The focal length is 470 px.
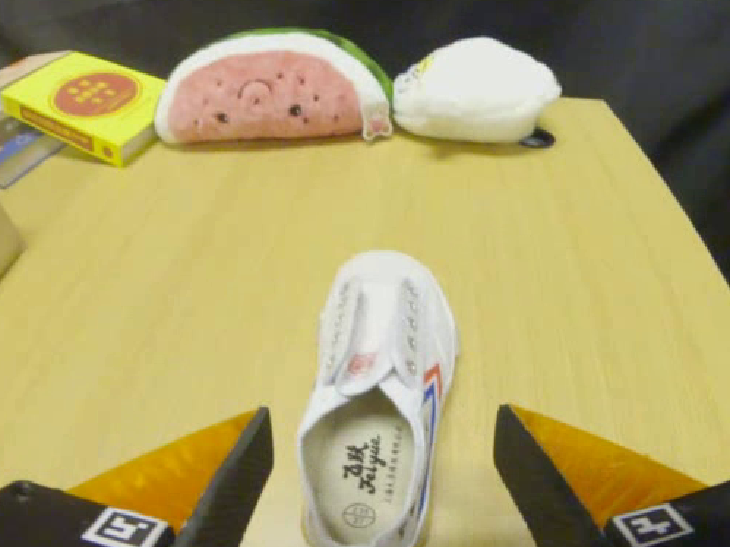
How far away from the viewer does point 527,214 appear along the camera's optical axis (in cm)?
42.9

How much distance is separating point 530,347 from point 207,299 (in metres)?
0.247

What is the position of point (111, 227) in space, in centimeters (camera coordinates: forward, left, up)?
(45.4, 27.3, 4.7)

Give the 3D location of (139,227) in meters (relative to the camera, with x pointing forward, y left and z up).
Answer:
(0.451, 0.235, 0.047)

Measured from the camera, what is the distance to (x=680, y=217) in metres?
0.401

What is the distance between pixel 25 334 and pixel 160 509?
1.135ft

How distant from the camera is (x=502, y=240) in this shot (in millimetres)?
401

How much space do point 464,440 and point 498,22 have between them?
72.1 centimetres

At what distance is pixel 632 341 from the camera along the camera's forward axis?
0.296 meters

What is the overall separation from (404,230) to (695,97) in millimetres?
734

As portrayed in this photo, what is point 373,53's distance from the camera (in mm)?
713

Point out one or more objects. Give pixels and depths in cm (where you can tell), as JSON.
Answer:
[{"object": "white plush", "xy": [476, 89], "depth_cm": 45.7}, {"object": "yellow box", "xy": [87, 104], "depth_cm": 54.6}, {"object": "wooden table", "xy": [584, 288], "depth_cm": 34.4}, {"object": "white canvas shoe", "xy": [379, 402]}, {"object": "watermelon-slice plush", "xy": [274, 88], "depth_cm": 49.6}]

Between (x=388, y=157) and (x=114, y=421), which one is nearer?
(x=114, y=421)

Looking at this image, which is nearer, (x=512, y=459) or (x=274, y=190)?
(x=512, y=459)

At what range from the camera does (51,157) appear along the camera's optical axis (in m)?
0.611

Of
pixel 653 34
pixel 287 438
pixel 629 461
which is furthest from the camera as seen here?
pixel 653 34

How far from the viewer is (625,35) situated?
626 mm

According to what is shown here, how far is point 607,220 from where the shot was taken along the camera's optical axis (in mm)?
410
